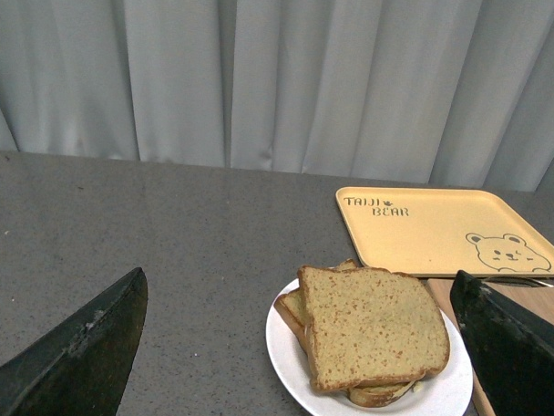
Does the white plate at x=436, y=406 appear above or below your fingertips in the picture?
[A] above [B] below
B

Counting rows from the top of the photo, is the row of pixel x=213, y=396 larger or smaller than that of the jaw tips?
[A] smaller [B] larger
B

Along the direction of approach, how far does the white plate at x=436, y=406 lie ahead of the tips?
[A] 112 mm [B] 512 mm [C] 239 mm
A

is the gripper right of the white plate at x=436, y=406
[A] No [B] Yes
A

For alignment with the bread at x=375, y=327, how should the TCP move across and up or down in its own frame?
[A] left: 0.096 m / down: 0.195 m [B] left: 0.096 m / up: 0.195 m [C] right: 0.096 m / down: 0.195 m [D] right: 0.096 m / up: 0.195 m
C

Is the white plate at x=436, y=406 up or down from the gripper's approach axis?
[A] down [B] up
A

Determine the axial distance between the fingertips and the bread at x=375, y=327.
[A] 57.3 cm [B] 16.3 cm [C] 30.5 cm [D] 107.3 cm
B

